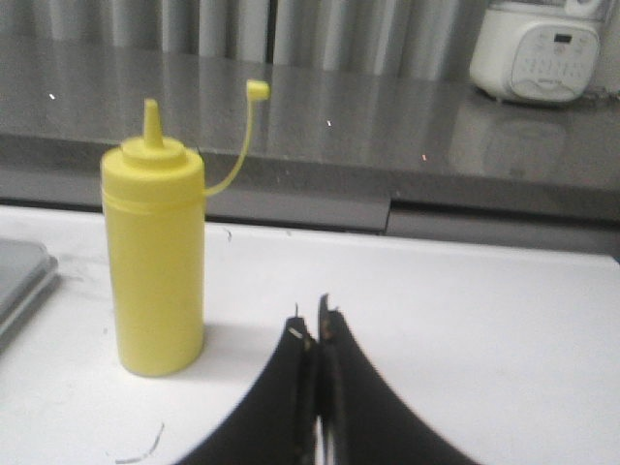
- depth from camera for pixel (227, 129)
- Its depth is about 600mm.
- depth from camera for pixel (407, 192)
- Its depth is about 541mm.
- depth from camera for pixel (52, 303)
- Its depth is about 410mm.
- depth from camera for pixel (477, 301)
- Its depth is about 473mm.
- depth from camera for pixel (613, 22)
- Its depth is about 1026mm.
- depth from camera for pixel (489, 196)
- Its depth is about 542mm.
